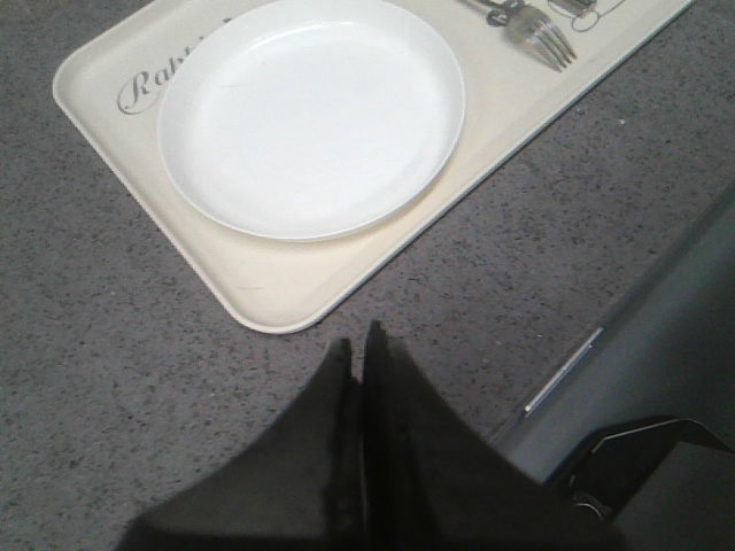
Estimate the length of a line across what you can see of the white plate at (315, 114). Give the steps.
Physical size ≈ 18.2 cm
Opposite edges: (159, 119), (462, 119)
Apparent size = 462 − 159 = 303 px
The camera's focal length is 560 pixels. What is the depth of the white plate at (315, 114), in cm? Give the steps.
Distance = focal length × physical size / apparent size = 560 × 18.2 / 303 = 33.6 cm
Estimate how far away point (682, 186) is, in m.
0.306
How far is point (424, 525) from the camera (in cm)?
6.1
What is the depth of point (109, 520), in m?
0.262
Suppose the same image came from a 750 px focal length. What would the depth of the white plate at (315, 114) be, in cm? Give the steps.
Distance = focal length × physical size / apparent size = 750 × 18.2 / 303 = 45.0 cm
